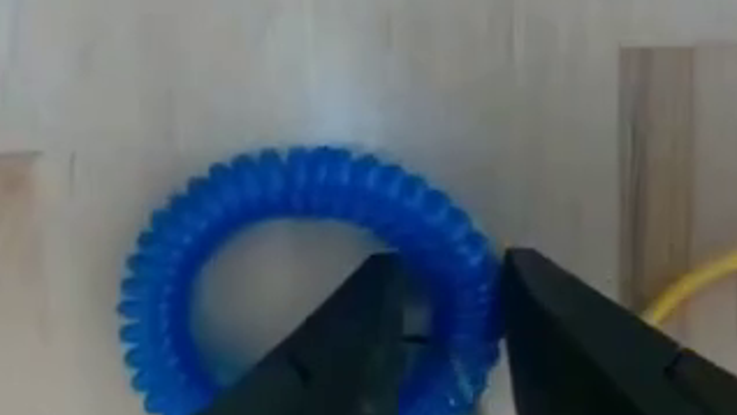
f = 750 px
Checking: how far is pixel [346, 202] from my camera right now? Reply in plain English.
The camera is separated from pixel [346, 202] by 96 mm.
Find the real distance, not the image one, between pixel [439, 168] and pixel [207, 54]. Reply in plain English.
The segment joining pixel [439, 168] and pixel [207, 54] has a length of 35 mm.
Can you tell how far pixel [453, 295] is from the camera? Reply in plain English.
From the viewpoint of this photo, pixel [453, 295] is 98 mm away.
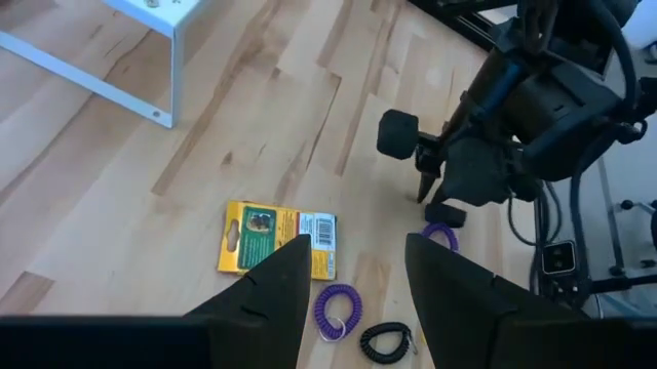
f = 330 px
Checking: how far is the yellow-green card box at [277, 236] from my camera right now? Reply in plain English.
The camera is separated from the yellow-green card box at [277, 236] by 331 mm.
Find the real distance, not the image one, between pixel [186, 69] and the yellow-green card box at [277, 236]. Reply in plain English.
The segment joining pixel [186, 69] and the yellow-green card box at [277, 236] has a length of 223 mm.
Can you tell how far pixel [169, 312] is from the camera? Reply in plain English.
From the viewpoint of this photo, pixel [169, 312] is 278 mm away.
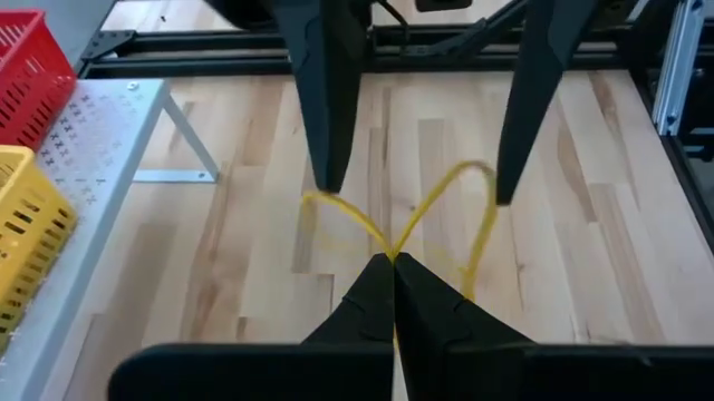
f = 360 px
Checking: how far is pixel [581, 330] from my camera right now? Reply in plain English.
The camera is separated from pixel [581, 330] by 316 mm.
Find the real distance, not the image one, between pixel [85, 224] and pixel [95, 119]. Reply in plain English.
The segment joining pixel [85, 224] and pixel [95, 119] has a length of 97 mm.
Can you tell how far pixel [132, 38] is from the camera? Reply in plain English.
From the viewpoint of this photo, pixel [132, 38] is 516 mm away.
